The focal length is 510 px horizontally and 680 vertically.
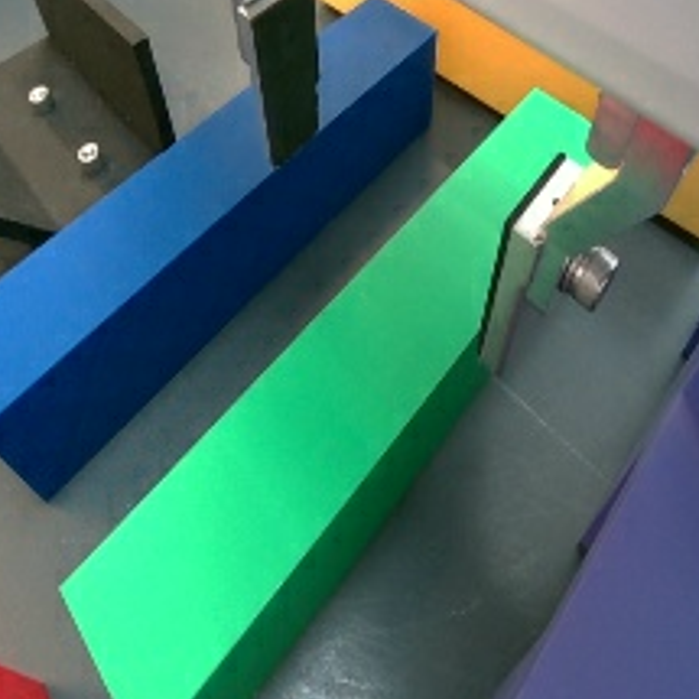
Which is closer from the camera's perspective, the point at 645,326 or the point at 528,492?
the point at 528,492

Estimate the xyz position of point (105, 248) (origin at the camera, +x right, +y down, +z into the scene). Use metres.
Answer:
(-0.080, -0.025, 0.166)

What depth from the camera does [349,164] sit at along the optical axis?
0.209m

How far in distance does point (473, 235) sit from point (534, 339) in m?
0.046

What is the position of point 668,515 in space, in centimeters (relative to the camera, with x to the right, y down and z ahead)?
(5.7, 2.2, 9.0)

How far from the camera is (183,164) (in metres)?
0.182

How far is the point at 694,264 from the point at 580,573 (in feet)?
0.514

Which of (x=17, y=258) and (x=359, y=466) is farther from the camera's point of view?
(x=17, y=258)

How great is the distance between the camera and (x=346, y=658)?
0.144 metres

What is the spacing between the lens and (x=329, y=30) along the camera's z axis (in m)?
0.215

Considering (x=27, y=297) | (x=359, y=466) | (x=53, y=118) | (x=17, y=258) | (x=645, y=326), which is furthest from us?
(x=53, y=118)

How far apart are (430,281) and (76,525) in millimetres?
127

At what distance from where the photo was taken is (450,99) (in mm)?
251

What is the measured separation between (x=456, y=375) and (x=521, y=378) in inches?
1.70

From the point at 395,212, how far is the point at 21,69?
21.1 cm

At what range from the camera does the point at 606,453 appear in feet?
0.546

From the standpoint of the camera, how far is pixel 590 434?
0.169 metres

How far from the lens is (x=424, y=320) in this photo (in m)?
0.148

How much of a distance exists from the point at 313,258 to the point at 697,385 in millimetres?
143

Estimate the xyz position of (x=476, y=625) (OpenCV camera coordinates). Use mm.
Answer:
(36, 60, 146)

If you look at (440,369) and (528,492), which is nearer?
(440,369)

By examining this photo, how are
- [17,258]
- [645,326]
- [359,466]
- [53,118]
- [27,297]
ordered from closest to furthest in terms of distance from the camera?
1. [359,466]
2. [27,297]
3. [645,326]
4. [17,258]
5. [53,118]

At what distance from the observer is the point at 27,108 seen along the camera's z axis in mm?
251
